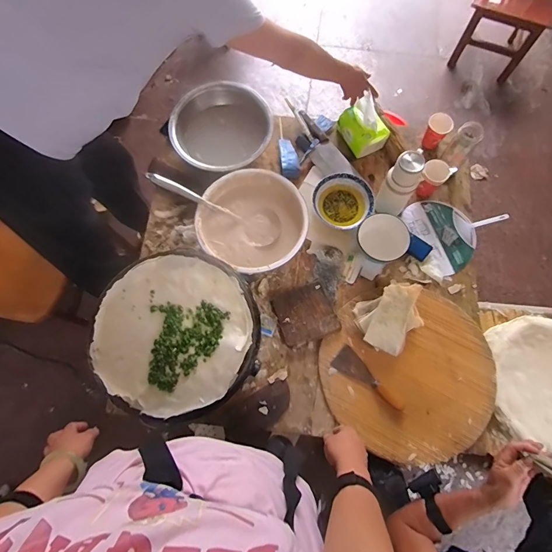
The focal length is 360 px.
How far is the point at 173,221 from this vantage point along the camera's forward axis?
109.0 centimetres

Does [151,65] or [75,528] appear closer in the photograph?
[75,528]

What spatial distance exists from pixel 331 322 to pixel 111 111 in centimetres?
73.3

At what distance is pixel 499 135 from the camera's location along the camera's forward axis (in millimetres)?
1798

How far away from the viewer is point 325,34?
2.074 m

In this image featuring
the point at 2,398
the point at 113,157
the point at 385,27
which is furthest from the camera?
the point at 385,27

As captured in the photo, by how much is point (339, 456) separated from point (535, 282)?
4.882 feet

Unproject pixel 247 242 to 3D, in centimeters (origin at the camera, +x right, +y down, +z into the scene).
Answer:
(-7.8, -9.3, 99.2)

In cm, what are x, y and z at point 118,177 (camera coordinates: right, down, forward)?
(-55.2, -34.5, 126.0)

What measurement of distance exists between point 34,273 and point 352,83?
1.159 metres

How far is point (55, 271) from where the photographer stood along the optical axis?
1.107 meters

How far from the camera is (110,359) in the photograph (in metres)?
0.800

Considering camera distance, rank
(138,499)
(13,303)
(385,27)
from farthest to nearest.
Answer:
(385,27) > (13,303) > (138,499)

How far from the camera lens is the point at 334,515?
1.551 feet

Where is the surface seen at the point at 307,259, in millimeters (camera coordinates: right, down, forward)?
(92, -49, 1057)

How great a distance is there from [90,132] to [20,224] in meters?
0.286

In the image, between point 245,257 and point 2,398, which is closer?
point 245,257

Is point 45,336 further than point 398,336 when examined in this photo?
Yes

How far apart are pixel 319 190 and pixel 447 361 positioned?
0.587 m

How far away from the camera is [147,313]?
838mm

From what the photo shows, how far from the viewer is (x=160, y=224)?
1.083 metres

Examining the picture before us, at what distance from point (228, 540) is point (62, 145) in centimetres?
81.0

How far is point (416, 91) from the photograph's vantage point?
6.109 feet
